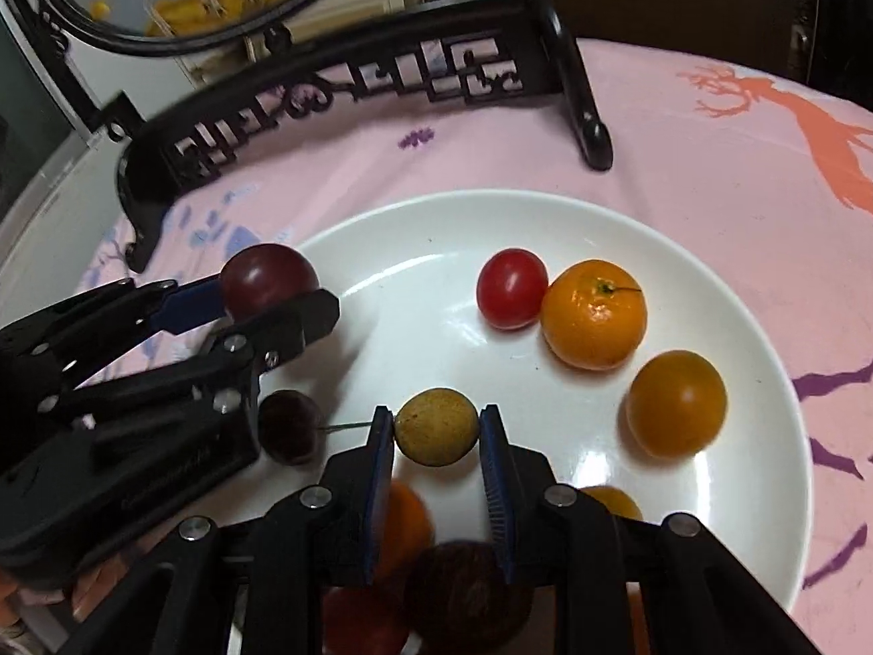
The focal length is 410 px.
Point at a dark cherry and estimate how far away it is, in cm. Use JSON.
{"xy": [264, 274], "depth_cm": 13.8}
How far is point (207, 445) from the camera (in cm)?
8.0
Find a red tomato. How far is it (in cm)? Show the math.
Pixel: (513, 280)
Edges: (498, 327), (523, 249)
Size in the image = √((523 − 498)² + (327 − 249)²) = 82 px
Real size ≈ 3.2 cm
Distance = focal length × real size ÷ size in the image = 410 × 3.2 ÷ 82 = 16.0 cm
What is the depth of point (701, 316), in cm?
13.4
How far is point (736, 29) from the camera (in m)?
0.518
